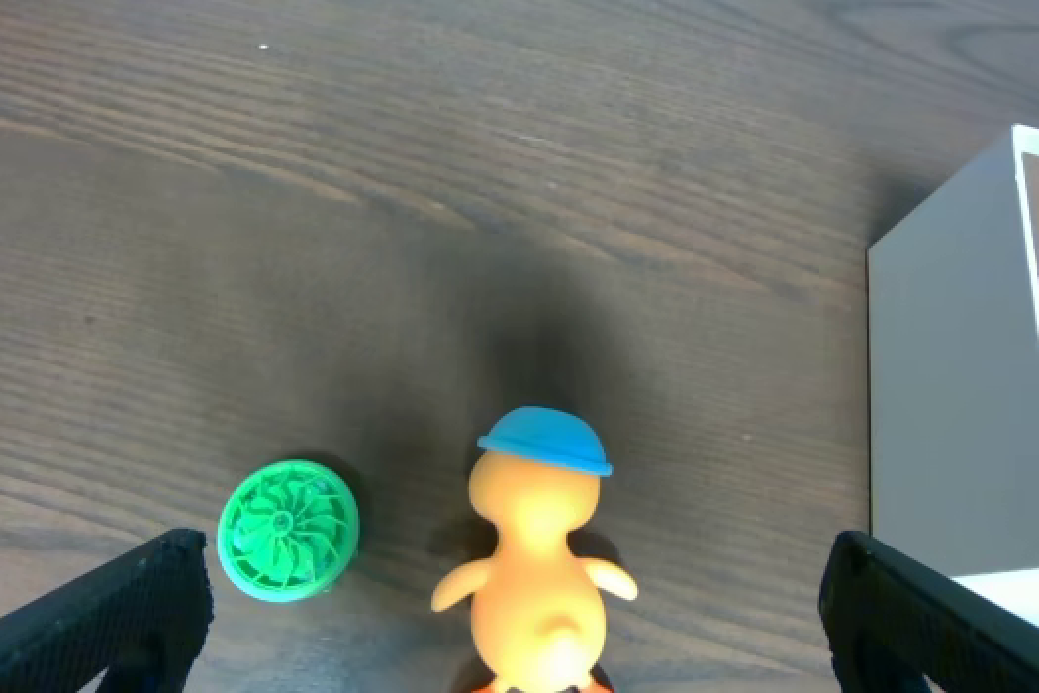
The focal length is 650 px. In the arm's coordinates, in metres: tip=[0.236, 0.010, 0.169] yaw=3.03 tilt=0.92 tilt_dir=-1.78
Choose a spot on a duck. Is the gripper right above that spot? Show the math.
Duck: at (539, 616)
Where the gripper would land: (442, 620)
Offset right in the image ≈ 0.030 m
Offset up in the image ≈ -0.001 m
Image right, in the arm's axes = (cos(yaw), sin(yaw)) = (cos(3.03), sin(3.03)) = (-0.994, 0.111)
Image up, in the arm's axes = (-sin(yaw), cos(yaw)) = (-0.111, -0.994)
Move = offset right · image right + offset up · image up = 0.030 · (-0.994, 0.111) + (-0.001) · (-0.111, -0.994) = (-0.030, 0.004) m
Target = tip + move = (0.236, 0.010) + (-0.030, 0.004) = (0.206, 0.014) m
Distance to move = √((-0.030)² + 0.004²) = 0.030 m
Lined up (within 0.02 m)? 0.030 ≥ 0.02, so no
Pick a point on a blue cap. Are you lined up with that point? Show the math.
Blue cap: at (539, 434)
Where the gripper would land: (442, 620)
Offset right in the image ≈ 0.031 m
Offset up in the image ≈ 0.065 m
Image right, in the arm's axes = (cos(yaw), sin(yaw)) = (cos(3.03), sin(3.03)) = (-0.994, 0.111)
Image up, in the arm's axes = (-sin(yaw), cos(yaw)) = (-0.111, -0.994)
Move = offset right · image right + offset up · image up = 0.031 · (-0.994, 0.111) + 0.065 · (-0.111, -0.994) = (-0.038, -0.061) m
Target = tip + move = (0.236, 0.010) + (-0.038, -0.061) = (0.198, -0.051) m
Distance to move = √((-0.038)² + (-0.061)²) = 0.072 m
Lined up (within 0.02 m)? 0.072 ≥ 0.02, so no
